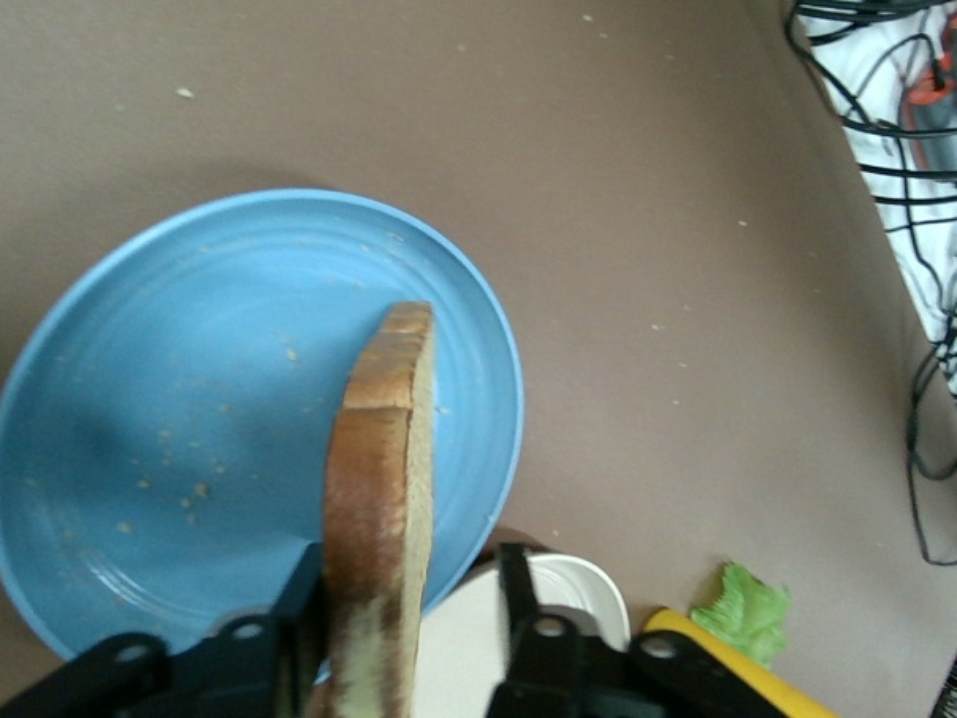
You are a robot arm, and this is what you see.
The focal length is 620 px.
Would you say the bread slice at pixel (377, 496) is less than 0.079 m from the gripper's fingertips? yes
